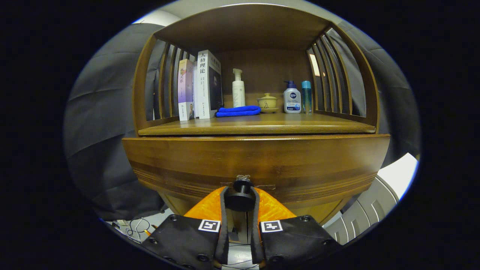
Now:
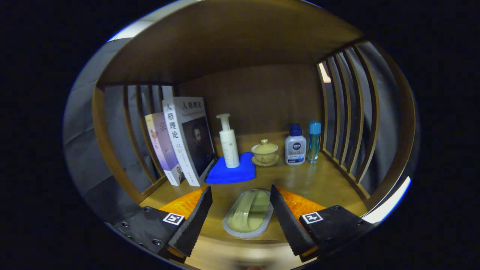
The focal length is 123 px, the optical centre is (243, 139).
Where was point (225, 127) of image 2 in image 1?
[238, 78]
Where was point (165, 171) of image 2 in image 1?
[181, 103]
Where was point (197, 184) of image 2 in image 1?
[207, 116]
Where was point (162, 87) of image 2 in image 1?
[190, 54]
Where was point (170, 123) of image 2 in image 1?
[200, 64]
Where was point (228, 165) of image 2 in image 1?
[236, 106]
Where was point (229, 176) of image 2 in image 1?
[238, 110]
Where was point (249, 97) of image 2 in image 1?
[256, 67]
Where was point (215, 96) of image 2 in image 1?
[229, 65]
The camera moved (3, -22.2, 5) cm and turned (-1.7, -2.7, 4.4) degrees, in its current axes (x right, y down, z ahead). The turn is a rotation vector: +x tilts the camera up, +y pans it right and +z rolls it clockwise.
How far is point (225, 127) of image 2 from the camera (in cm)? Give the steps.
Match in image 1: (238, 78)
Lens distortion: too large to triangulate
Estimated depth ≈ 34.2 cm
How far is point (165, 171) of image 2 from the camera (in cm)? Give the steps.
Match in image 1: (181, 103)
Lens distortion: too large to triangulate
Estimated depth ≈ 28.3 cm
